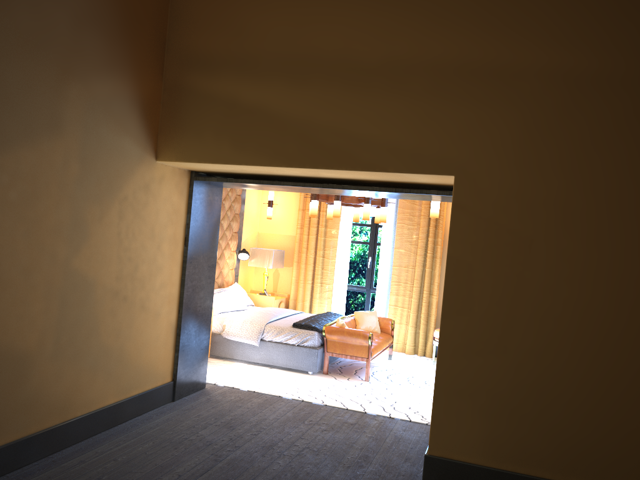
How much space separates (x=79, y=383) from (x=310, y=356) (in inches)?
124

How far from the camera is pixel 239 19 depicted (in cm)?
448

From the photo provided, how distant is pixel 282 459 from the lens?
414 cm

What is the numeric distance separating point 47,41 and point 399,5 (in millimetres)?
2430

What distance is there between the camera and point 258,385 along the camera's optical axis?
605 cm

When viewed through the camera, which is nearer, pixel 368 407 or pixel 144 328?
pixel 144 328

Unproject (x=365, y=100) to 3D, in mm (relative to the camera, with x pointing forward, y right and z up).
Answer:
(4147, 339, 1133)

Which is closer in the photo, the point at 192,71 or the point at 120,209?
the point at 120,209

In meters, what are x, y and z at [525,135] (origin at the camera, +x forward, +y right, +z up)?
(3.80, 1.41, 0.79)

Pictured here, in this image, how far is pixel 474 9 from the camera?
3909mm

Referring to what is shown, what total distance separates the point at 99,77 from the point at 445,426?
3516 mm

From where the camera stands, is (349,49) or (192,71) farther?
(192,71)

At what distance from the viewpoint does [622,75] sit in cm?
361

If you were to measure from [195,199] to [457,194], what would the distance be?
2.56 metres

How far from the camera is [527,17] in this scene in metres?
3.80

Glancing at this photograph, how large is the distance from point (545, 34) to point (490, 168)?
3.15 ft

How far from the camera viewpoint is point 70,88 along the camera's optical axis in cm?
373

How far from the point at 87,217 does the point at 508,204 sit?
118 inches

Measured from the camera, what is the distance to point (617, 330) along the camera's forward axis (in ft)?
11.8

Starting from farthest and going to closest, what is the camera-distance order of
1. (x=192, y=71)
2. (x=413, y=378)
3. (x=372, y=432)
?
(x=413, y=378), (x=372, y=432), (x=192, y=71)

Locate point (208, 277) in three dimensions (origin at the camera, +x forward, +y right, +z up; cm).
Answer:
(566, -114, -27)

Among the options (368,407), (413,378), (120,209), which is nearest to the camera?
(120,209)

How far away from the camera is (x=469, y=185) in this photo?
12.8 feet
